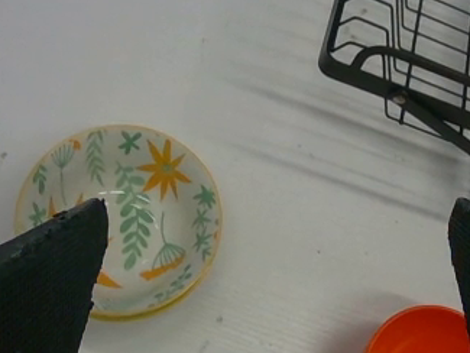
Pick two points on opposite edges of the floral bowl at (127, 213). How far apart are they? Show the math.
True size: about 12.2 cm
Edge pixels: (58, 143), (193, 288)
Size in the image = sqrt((193 - 58)^2 + (288 - 143)^2) = 198 px
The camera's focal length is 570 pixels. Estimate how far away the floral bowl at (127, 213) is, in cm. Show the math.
Distance = focal length * true size / size in the image = 570 * 12.2 / 198 = 35.1 cm
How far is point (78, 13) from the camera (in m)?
0.463
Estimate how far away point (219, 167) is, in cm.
44.1
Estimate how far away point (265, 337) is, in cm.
39.6
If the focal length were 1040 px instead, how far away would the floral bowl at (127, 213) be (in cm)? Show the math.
Distance = focal length * true size / size in the image = 1040 * 12.2 / 198 = 64.1 cm
